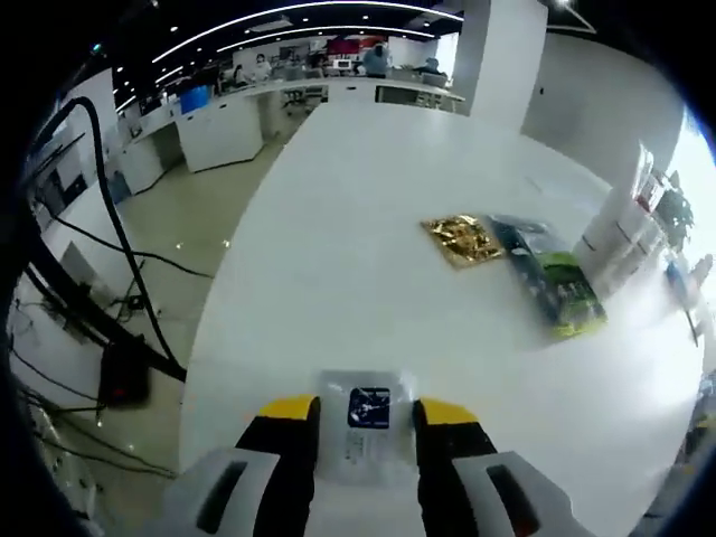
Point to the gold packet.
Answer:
(462, 238)

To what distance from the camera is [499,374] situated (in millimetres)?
140

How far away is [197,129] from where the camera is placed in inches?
55.78

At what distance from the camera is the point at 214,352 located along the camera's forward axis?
137mm

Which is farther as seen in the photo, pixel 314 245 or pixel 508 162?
pixel 508 162

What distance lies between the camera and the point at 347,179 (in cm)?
26.9

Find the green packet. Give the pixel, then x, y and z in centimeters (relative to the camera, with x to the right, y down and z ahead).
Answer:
(554,280), at (19.4, -1.3, 19.2)

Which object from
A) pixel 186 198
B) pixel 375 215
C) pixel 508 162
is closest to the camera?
pixel 375 215

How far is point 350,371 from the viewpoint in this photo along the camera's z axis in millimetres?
139

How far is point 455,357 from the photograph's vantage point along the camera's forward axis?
0.483 feet

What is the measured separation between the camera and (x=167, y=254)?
1190mm

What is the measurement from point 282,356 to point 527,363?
0.176m

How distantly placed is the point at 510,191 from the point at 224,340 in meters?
0.405

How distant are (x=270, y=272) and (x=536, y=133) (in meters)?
3.422

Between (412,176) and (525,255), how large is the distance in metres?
0.176

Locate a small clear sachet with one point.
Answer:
(364, 431)

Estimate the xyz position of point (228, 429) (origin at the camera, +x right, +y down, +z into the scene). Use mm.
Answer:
(-86, 84, 110)

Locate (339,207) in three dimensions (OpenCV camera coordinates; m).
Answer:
(-0.030, -0.088, 0.233)

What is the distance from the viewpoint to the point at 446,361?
0.477 ft

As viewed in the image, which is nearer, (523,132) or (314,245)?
(314,245)
